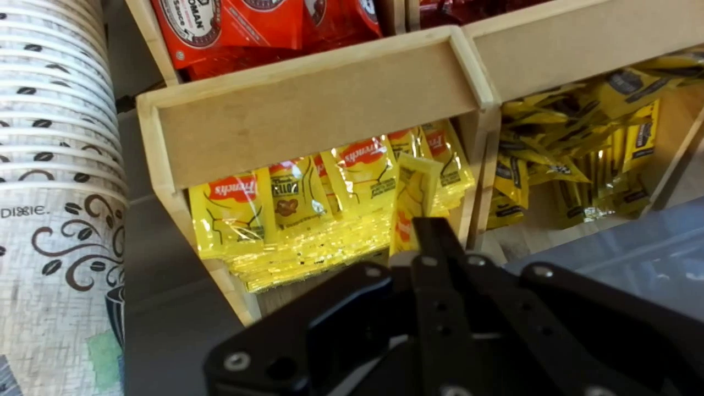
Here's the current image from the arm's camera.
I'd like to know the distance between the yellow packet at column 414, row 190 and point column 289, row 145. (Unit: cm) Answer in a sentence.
The yellow packet at column 414, row 190 and point column 289, row 145 are 6.3 centimeters apart.

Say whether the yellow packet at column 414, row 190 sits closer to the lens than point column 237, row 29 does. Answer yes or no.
Yes

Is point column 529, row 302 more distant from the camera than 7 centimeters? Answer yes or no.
Yes

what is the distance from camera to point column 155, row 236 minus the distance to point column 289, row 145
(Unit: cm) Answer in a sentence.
The extra depth of point column 155, row 236 over point column 289, row 145 is 20.9 centimeters.

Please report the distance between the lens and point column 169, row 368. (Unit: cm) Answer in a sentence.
The photo places point column 169, row 368 at a depth of 37.4 centimeters.

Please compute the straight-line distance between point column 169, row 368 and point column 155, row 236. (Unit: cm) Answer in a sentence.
Point column 155, row 236 lies at a distance from point column 169, row 368 of about 12.5 centimeters.

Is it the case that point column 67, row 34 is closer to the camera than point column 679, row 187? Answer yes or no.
Yes

